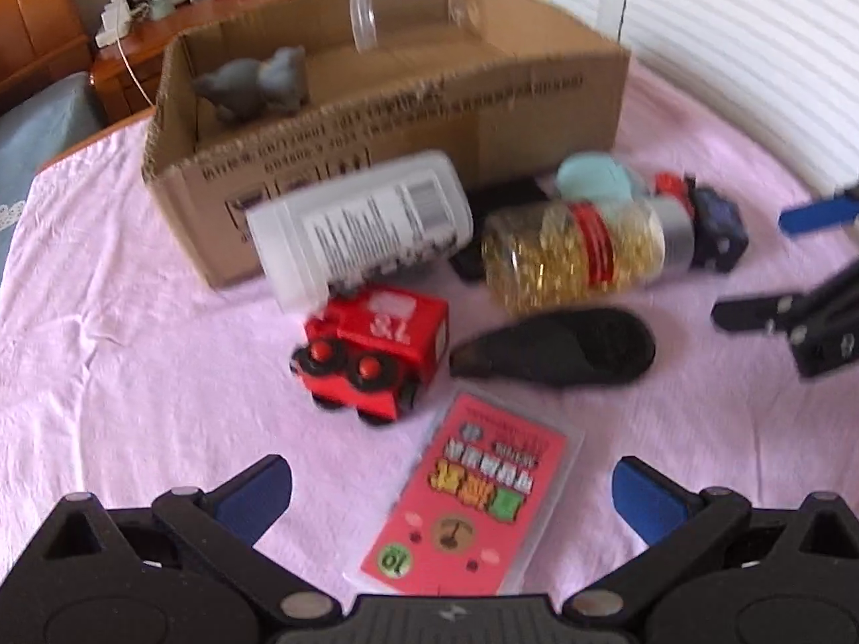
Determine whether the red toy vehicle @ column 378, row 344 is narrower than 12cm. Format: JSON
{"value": true}
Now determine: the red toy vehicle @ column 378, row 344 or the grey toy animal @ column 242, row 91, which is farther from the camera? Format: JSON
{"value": "grey toy animal"}
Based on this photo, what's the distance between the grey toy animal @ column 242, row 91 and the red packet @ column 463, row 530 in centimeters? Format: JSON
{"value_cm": 28.6}
